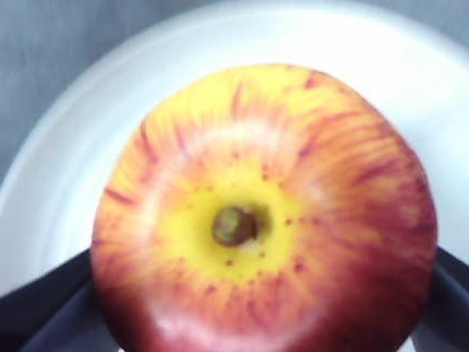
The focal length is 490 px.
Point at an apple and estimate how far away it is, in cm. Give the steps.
Location: (265, 231)
Opposite edges: (94, 233), (435, 233)
Span in the image = 435 - 94 = 341 px
True span ≈ 6.7 cm
Depth = focal length × true span / span in the image = 490 × 6.7 / 341 = 9.6 cm
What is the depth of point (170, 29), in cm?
19.1
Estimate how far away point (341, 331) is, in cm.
8.5
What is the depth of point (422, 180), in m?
0.10
